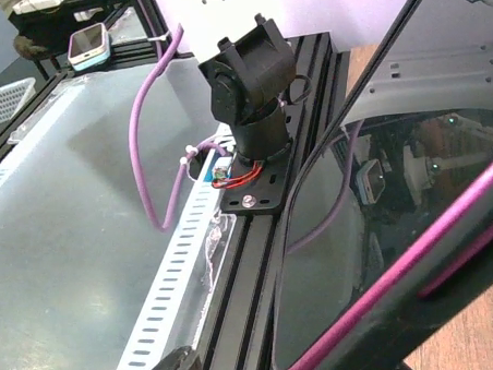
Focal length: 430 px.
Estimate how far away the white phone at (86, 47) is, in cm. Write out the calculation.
Real span ≈ 8.7 cm
Opposite edges: (68, 55), (108, 39)
Apparent span = √((108 − 68)² + (55 − 39)²) = 43 px
Depth = focal length × real span ÷ apparent span = 430 × 8.7 ÷ 43 = 87.0 cm
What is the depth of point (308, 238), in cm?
10.8
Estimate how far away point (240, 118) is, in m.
0.442
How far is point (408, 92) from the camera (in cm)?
8.6
